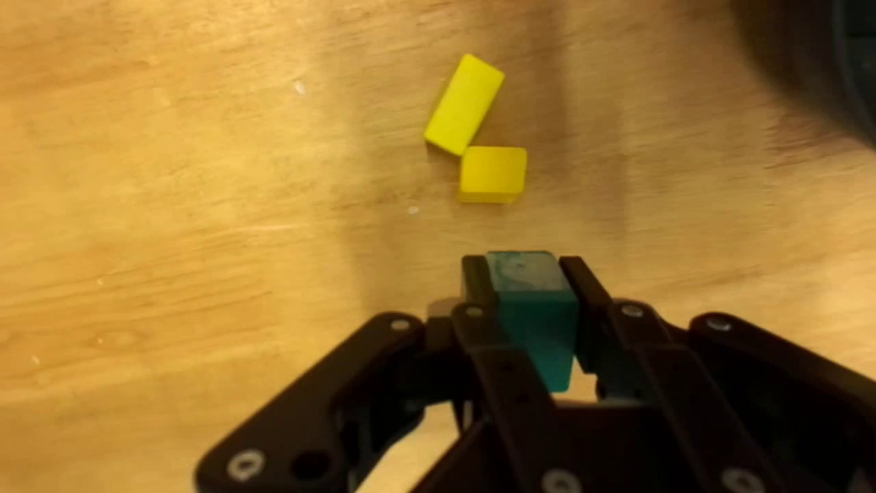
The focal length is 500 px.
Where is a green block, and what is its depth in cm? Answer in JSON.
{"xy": [536, 296], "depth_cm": 14.3}
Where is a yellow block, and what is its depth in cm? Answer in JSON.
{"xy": [473, 87], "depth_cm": 19.9}
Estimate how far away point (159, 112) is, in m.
0.23
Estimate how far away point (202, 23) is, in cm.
21.4
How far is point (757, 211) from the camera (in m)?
0.25
